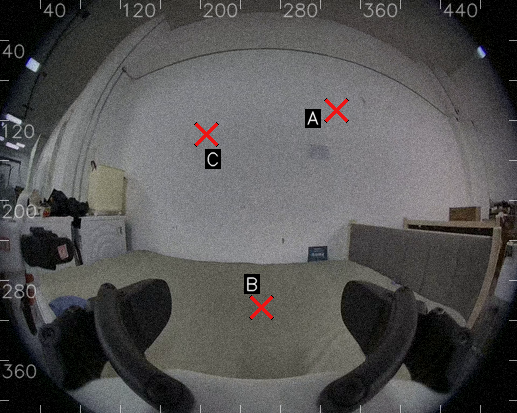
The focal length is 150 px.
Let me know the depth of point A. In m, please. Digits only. 1.29
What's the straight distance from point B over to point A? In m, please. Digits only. 1.83
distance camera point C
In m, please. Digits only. 1.30
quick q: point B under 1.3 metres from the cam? yes
